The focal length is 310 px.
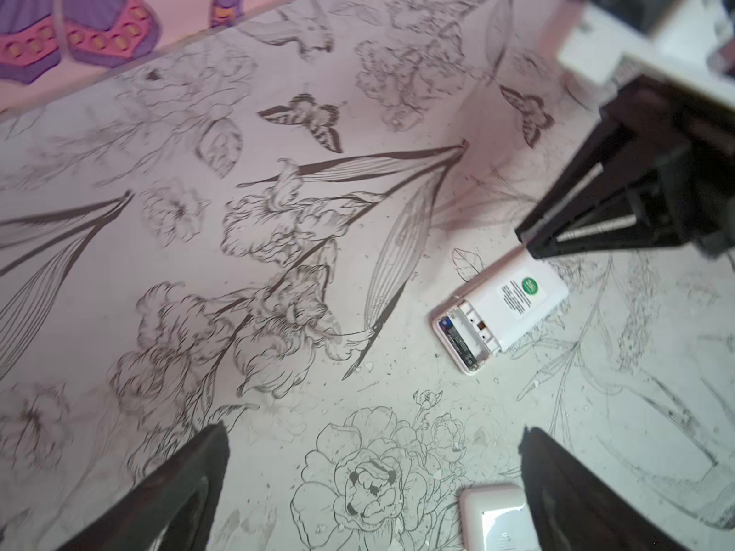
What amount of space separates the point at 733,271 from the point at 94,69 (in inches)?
28.71

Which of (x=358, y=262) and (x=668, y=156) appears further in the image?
(x=358, y=262)

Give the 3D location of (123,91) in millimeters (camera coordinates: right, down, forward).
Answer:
(-251, -178, 320)

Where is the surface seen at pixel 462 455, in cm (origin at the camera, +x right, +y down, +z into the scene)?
(7.6, 13.4, 24.8)

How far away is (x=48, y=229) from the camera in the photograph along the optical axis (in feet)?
0.876

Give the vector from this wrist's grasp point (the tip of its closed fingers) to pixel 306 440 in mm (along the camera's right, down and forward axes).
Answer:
(-47, 68, 144)

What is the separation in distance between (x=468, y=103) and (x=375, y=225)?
0.650ft

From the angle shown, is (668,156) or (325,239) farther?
(325,239)

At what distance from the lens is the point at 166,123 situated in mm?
313

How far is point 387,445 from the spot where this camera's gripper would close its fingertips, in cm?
16.8

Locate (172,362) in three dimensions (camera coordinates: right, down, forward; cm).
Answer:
(-15.1, 6.3, 24.6)

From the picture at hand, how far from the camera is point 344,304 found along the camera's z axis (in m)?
0.275

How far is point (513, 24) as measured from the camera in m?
0.426

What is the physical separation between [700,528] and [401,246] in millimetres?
326

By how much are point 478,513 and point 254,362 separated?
0.653ft

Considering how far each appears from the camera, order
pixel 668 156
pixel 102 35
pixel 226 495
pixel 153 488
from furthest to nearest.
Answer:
pixel 102 35
pixel 226 495
pixel 668 156
pixel 153 488

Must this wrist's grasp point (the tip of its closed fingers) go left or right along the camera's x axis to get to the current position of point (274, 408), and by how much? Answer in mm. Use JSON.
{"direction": "left", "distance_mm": 73}

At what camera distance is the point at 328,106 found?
1.124 feet

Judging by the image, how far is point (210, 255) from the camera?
276 mm

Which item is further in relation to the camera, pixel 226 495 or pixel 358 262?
pixel 358 262

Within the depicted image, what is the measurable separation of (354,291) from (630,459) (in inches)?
10.60

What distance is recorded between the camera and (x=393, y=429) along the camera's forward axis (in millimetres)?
248

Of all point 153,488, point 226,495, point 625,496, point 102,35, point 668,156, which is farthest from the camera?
point 102,35

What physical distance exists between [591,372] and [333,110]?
0.356 m

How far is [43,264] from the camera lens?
0.847ft

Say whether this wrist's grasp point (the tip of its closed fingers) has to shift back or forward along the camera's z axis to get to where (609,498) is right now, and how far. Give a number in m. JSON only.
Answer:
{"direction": "back", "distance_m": 0.031}

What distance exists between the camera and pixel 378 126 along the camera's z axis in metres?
0.342
